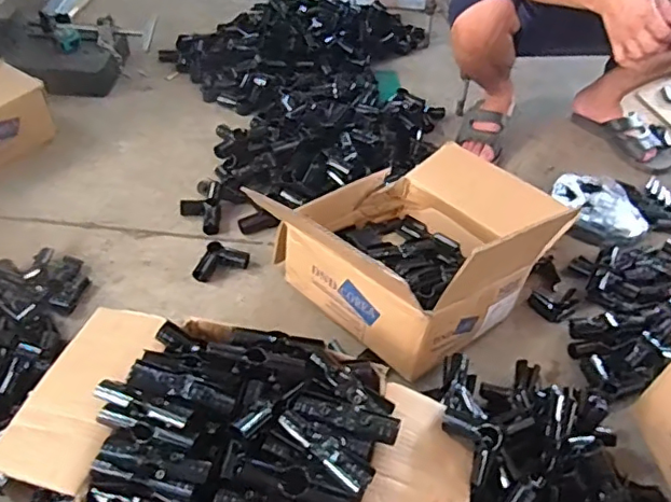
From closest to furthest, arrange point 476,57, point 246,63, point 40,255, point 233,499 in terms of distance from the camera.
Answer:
point 233,499 → point 40,255 → point 476,57 → point 246,63

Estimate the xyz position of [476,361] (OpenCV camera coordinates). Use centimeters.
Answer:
(24.2, 19.0, 103.2)

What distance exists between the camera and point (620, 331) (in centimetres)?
105.5

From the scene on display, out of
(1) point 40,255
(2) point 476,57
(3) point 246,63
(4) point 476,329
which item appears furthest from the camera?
(3) point 246,63

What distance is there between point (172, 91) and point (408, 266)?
86.1cm

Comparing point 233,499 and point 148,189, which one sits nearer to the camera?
point 233,499

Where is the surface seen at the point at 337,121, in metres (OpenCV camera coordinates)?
(0.003, -0.279, 1.291)

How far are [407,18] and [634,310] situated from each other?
1.224m

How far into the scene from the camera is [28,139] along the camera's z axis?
4.256 feet

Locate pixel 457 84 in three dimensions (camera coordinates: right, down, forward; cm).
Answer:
(33.5, -45.6, 164.5)

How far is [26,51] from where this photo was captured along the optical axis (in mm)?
1504

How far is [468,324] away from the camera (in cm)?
94.9

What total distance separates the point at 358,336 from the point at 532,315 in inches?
13.74

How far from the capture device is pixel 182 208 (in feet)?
4.019

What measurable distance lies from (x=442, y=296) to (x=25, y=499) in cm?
62.4

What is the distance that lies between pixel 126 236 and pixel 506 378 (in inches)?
29.70

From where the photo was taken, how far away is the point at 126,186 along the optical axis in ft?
4.164

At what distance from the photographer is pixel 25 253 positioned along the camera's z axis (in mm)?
1083

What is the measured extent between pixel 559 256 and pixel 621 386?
326mm

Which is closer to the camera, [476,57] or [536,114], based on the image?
[476,57]

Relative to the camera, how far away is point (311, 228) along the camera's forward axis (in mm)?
960

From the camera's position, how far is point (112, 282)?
1092 mm

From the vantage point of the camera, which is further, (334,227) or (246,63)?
(246,63)
